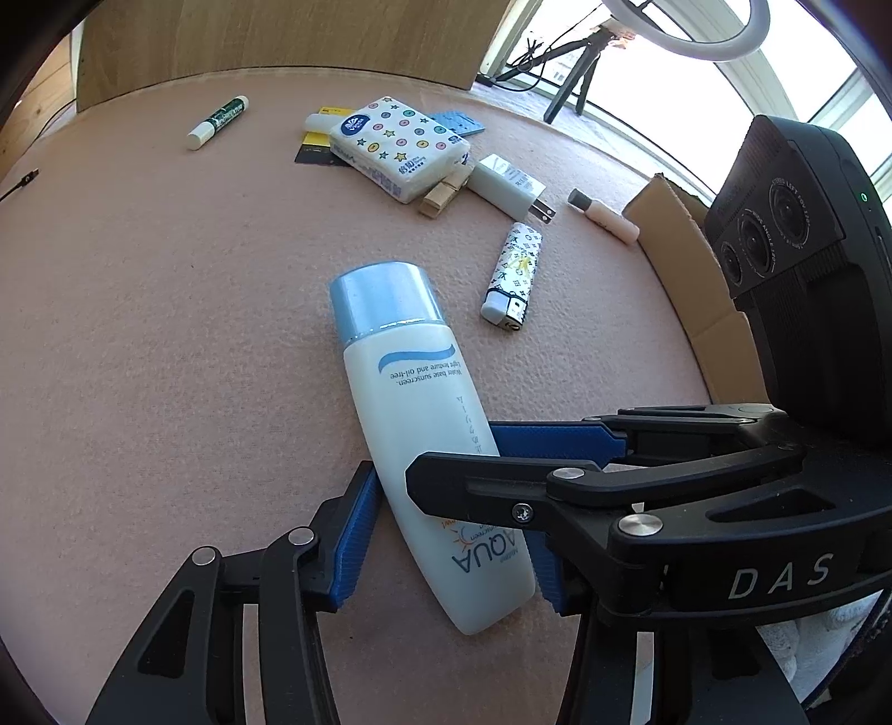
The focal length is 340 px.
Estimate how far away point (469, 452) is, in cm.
11.0
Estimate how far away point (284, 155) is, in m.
0.17
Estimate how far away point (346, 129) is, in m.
0.16
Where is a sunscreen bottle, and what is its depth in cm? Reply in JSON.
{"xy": [423, 424], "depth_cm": 10.7}
